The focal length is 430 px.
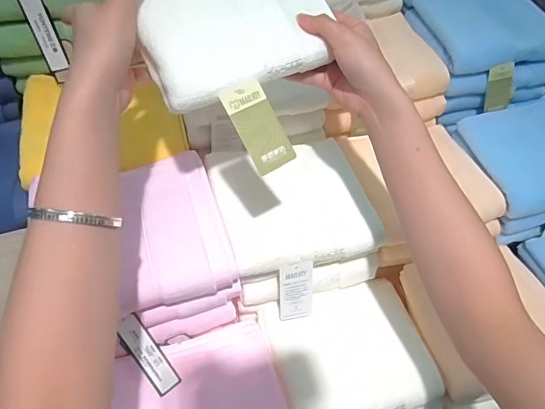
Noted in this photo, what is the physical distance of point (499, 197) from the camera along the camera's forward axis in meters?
0.56

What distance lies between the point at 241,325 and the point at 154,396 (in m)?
0.12

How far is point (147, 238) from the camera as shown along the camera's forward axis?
450 mm

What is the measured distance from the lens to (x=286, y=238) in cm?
47.9

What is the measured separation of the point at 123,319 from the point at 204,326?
0.301 feet

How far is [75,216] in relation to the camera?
293mm

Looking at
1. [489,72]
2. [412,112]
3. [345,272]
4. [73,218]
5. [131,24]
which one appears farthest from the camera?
[489,72]

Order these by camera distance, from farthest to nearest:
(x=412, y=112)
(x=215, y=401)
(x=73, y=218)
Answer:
1. (x=215, y=401)
2. (x=412, y=112)
3. (x=73, y=218)

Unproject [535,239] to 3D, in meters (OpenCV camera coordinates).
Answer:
(0.382, 0.051, 0.605)

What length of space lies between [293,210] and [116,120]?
234mm

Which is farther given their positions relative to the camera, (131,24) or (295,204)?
(295,204)

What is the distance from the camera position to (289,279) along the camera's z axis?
19.10 inches

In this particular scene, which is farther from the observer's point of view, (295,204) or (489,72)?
(489,72)

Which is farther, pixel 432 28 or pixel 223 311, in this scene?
pixel 432 28

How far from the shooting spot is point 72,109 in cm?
29.7

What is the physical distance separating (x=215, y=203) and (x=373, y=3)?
0.41m

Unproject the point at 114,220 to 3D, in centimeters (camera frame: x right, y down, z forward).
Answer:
(-11.3, 1.2, 31.3)

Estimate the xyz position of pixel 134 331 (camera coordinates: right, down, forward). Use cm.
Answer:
(-14.2, 13.0, 44.7)

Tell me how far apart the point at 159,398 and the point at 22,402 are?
0.23 metres

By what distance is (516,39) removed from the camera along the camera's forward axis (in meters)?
0.57

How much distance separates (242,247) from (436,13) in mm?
483

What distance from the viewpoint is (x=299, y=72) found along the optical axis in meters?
0.41

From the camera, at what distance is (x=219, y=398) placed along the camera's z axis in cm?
47.3
